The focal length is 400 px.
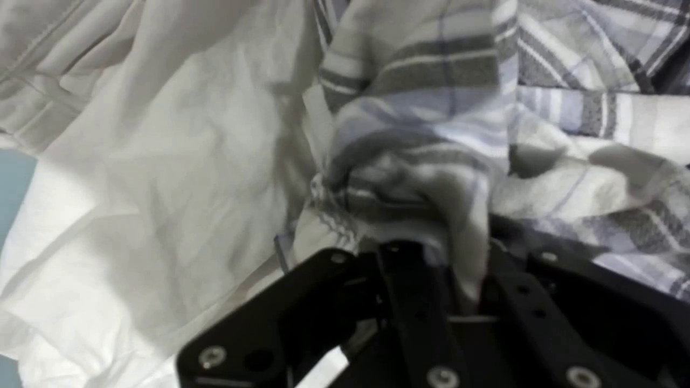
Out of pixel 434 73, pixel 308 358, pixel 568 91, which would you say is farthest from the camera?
pixel 568 91

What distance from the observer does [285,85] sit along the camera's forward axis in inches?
8.79

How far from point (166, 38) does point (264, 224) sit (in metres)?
0.111

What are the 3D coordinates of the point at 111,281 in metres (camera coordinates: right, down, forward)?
(-0.134, 0.049, 0.224)

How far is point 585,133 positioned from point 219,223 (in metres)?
0.202

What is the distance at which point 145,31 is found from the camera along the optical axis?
192 mm

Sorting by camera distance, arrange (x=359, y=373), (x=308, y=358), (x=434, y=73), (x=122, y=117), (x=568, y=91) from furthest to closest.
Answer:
(x=122, y=117), (x=568, y=91), (x=434, y=73), (x=308, y=358), (x=359, y=373)

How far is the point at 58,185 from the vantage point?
0.230 metres

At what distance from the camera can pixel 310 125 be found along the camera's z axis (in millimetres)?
227

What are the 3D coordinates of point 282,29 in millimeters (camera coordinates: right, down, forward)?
(-35, -91, 216)

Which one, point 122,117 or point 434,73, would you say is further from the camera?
point 122,117

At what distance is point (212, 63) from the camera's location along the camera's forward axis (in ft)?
0.702

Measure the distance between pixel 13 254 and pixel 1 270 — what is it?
0.019 meters

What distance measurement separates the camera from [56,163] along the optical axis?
22.4 cm

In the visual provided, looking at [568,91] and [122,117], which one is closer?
[568,91]

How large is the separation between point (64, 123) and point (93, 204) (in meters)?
0.049

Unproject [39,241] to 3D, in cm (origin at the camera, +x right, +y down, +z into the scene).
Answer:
(-19.3, 2.9, 24.8)

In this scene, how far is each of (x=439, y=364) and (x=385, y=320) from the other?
3.4cm

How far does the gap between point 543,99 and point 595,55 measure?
0.037 meters

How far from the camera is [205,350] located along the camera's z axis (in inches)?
3.32

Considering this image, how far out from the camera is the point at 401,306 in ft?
0.302

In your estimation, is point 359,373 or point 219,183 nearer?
point 359,373

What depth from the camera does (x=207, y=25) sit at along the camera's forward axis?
0.205m
